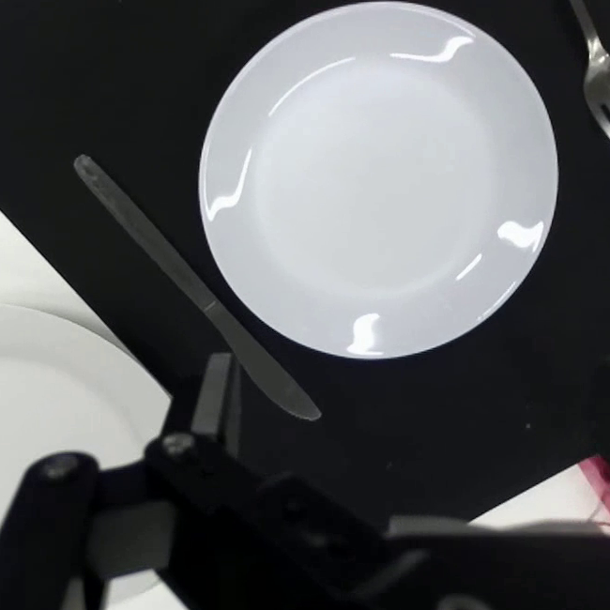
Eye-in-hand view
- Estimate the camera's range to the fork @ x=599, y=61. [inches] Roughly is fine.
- Looks like 13 inches.
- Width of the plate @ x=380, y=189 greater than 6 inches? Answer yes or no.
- Yes.
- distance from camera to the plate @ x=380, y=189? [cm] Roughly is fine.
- Depth: 36 centimeters.
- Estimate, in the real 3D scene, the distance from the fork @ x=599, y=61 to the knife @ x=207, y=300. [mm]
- Estimated: 251 millimeters.
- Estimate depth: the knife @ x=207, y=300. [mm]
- The knife @ x=207, y=300 sits about 393 millimeters away.
